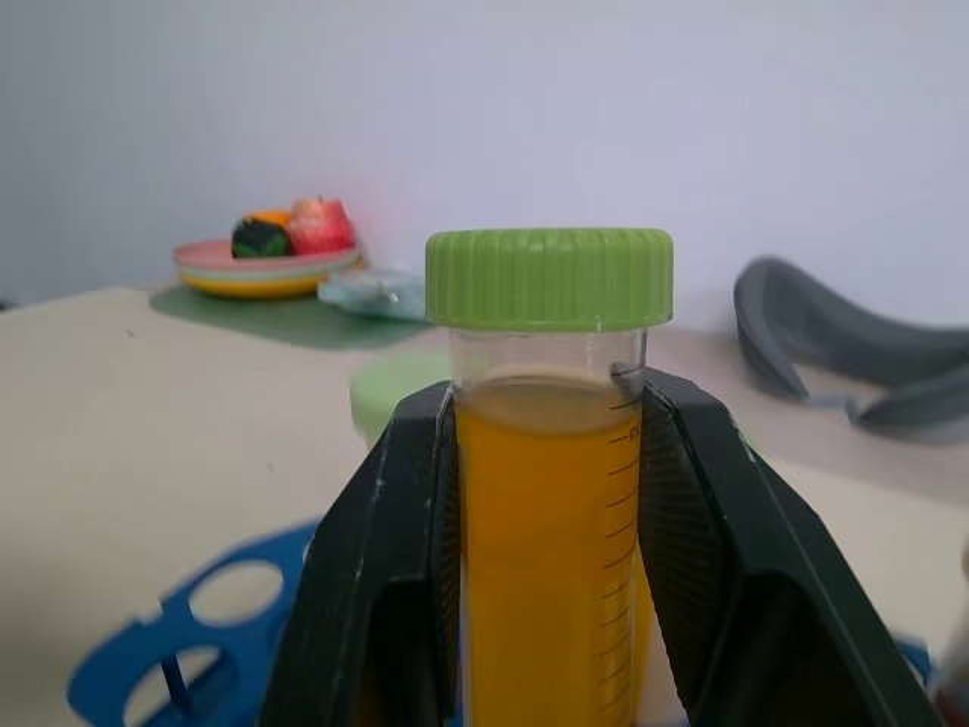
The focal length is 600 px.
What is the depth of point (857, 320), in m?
0.433
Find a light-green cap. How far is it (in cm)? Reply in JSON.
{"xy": [563, 279], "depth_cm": 7.0}
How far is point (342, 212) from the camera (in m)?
0.713
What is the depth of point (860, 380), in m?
0.433
